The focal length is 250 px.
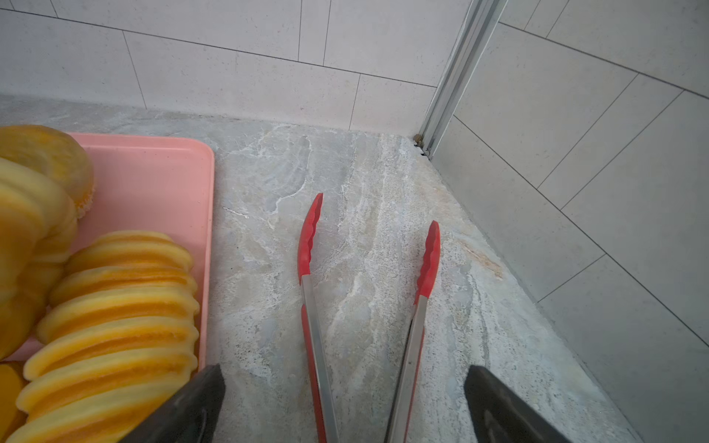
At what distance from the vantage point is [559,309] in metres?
0.287

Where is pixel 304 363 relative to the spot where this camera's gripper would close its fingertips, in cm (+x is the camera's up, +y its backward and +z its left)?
(-2.6, -7.1, 2.3)

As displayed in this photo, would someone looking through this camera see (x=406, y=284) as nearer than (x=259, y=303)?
No

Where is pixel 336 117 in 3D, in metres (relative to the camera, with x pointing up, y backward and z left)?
(0.195, -0.427, 0.009)

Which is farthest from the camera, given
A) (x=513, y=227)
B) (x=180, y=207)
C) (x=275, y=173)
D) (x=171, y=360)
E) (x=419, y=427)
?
(x=513, y=227)

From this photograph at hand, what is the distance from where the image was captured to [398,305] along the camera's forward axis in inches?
8.23

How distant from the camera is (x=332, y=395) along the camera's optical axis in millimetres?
156

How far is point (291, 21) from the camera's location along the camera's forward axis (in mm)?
330

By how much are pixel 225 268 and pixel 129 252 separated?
0.203ft

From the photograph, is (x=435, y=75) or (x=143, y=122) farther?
(x=435, y=75)

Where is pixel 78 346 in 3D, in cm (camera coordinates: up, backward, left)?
(-4.4, -11.0, 11.7)

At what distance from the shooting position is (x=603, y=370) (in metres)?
0.251

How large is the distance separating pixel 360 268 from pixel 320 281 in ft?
0.130

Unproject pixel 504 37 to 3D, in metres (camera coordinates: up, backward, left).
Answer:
(0.259, -0.342, -0.225)

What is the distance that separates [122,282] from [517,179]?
16.32 inches

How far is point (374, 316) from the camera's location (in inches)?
7.77

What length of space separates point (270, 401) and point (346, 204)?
190 mm

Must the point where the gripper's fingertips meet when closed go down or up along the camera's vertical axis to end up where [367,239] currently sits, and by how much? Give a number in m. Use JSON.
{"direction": "up", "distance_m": 0.050}

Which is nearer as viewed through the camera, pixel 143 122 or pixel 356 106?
pixel 143 122

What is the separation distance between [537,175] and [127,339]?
41.0 cm

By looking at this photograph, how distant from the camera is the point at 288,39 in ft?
1.119

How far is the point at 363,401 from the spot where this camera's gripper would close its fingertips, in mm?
79

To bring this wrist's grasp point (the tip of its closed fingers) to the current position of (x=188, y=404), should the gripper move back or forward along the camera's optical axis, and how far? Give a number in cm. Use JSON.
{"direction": "back", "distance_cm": 2.1}

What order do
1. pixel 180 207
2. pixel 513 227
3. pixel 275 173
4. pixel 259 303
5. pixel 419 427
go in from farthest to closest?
pixel 513 227
pixel 275 173
pixel 180 207
pixel 259 303
pixel 419 427

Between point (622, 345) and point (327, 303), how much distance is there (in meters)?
0.287

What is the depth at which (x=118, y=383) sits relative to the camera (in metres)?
0.105

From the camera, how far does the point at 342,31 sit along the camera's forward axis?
0.348 meters
